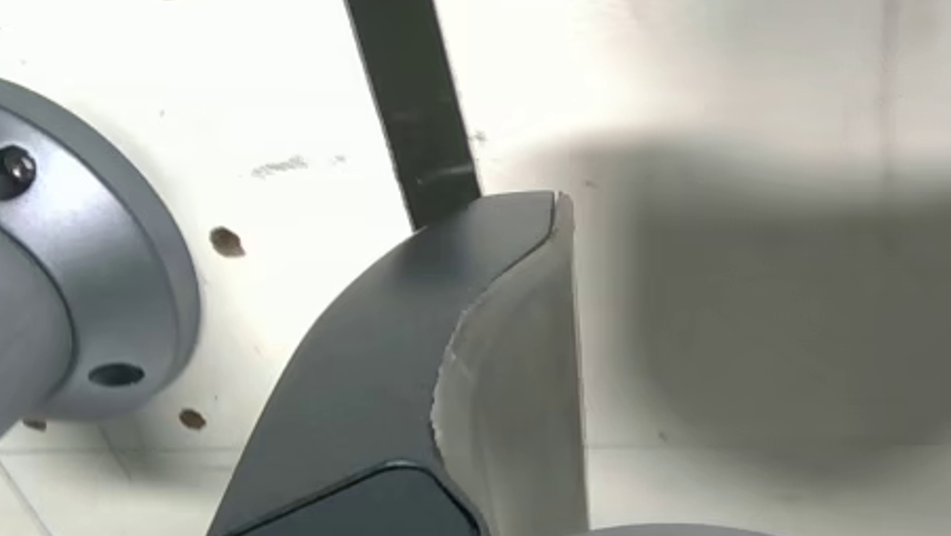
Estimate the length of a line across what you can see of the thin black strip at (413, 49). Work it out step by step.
Actual size ≈ 1.9 cm
Endpoints: (363, 63), (443, 42)
Apparent size = √((443 − 363)² + (63 − 42)²) = 83 px
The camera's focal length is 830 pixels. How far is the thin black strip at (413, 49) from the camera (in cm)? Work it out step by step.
Depth = focal length × actual size ÷ apparent size = 830 × 1.9 ÷ 83 = 19.0 cm
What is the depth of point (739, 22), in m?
0.167
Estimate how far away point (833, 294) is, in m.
0.196
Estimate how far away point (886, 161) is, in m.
0.177
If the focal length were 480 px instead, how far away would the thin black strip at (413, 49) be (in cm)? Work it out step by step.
Depth = focal length × actual size ÷ apparent size = 480 × 1.9 ÷ 83 = 11.0 cm
